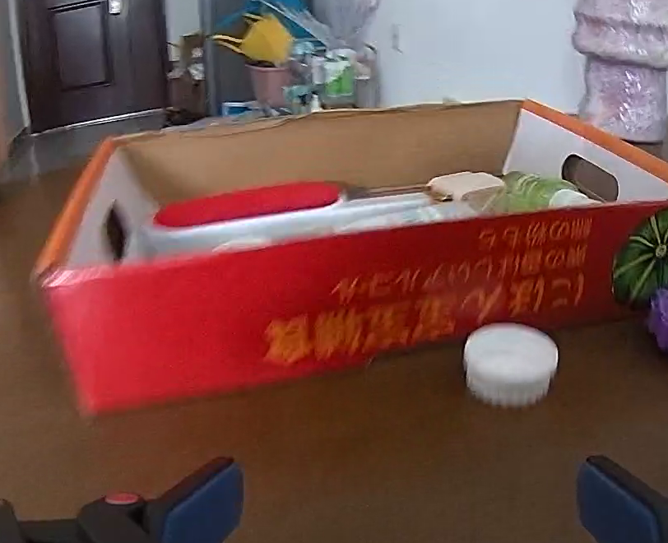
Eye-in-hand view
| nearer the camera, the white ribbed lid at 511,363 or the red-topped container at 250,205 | The white ribbed lid. |
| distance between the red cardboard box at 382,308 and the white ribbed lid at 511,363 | 6.0 cm. |
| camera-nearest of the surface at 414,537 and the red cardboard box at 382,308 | The surface at 414,537. |
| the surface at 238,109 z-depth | 292.5 cm. |
